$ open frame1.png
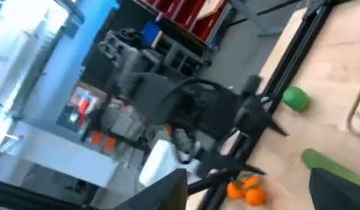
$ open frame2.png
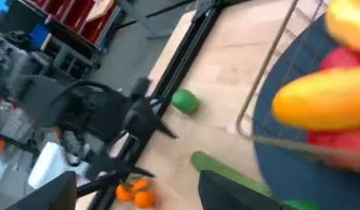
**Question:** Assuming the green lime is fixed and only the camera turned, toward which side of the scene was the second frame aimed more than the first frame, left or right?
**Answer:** right

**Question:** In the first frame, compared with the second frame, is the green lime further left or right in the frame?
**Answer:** right

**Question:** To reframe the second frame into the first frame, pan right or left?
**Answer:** left

